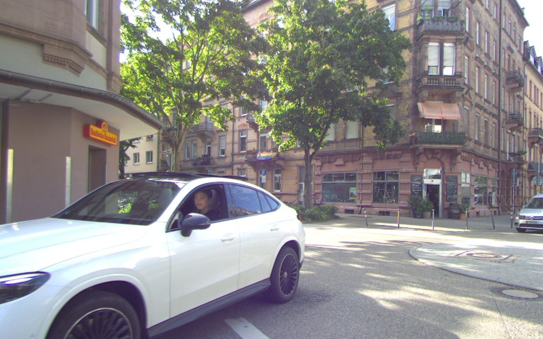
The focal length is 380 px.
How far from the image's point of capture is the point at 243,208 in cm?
431

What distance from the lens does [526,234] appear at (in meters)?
14.0

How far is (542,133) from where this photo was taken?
4997 cm

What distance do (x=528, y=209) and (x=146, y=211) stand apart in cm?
1765

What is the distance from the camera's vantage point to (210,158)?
4020cm

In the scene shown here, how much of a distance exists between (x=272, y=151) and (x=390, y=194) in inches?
450

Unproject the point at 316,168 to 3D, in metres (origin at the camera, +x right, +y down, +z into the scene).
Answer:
(3.59, -0.04, 30.20)

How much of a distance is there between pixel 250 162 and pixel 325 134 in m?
8.25

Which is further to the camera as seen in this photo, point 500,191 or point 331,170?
point 500,191

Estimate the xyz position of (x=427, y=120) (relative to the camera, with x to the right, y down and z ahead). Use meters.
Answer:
(10.51, -3.16, 25.88)

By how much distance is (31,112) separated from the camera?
7.23 m

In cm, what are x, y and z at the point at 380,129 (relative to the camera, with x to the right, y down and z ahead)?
(592, -210, 2075)

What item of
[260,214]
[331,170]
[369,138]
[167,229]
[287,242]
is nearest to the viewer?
[167,229]

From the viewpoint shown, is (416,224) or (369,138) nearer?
(416,224)

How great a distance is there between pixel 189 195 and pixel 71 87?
4527 millimetres

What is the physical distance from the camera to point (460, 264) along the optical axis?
740 cm

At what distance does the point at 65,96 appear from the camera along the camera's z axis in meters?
7.06

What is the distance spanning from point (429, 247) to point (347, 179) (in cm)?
1886

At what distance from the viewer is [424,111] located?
79.8 feet

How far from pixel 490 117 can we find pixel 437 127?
8900mm

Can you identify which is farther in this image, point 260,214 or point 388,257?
point 388,257

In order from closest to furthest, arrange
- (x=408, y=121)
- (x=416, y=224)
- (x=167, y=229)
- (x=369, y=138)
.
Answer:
(x=167, y=229) → (x=416, y=224) → (x=408, y=121) → (x=369, y=138)

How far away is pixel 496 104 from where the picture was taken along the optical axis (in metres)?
32.9
